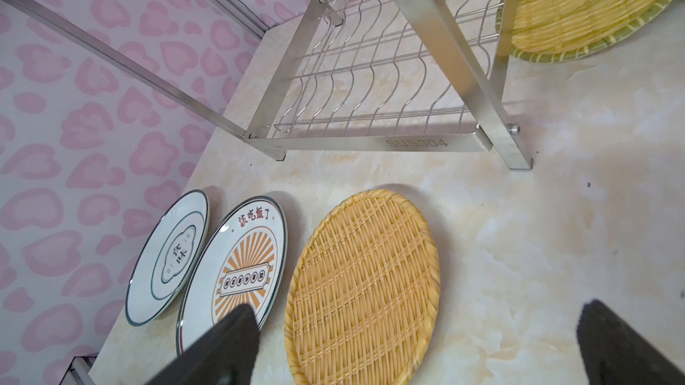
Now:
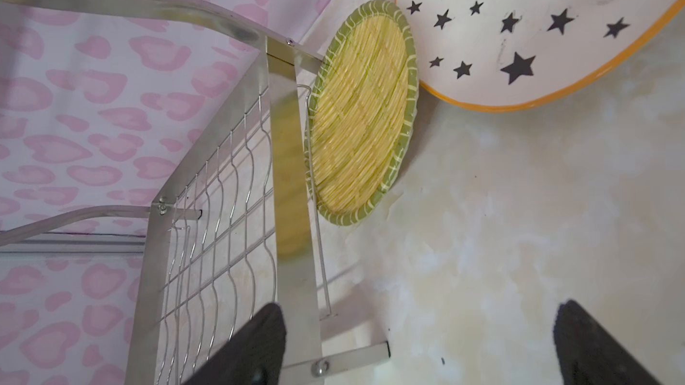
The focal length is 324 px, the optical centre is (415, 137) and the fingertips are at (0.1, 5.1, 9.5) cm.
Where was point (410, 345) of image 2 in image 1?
[557, 167]
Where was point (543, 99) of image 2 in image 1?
out of view
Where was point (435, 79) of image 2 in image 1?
out of view
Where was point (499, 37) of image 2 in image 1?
out of view
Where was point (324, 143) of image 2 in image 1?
[523, 3]
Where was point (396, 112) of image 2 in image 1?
out of view
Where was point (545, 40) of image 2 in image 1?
out of view
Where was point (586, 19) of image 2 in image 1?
out of view
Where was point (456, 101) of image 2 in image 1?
out of view
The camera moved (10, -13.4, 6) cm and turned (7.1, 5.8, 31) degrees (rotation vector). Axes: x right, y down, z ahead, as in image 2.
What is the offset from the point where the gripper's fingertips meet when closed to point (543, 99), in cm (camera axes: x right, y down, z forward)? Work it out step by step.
Same point in image 1: out of view, so can't triangulate
Depth by eye ≈ 17.1 cm
Right of the camera ≈ 6.8 cm
Down from the camera ≈ -1.8 cm
Offset = (right, down, depth) − fingertips = (6.8, -1.8, 17.1) − (0.1, 5.1, 9.5) = (6.7, -6.9, 7.6) cm
Is that point where the fingertips would close? no
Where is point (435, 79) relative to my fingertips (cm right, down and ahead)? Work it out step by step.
Same point in image 1: out of view, so can't triangulate
Depth by eye ≈ 23.1 cm
Right of the camera ≈ 1.4 cm
Down from the camera ≈ -3.8 cm
Offset = (right, down, depth) − fingertips = (1.4, -3.8, 23.1) − (0.1, 5.1, 9.5) = (1.3, -8.9, 13.6) cm
Is that point where the fingertips would close? no
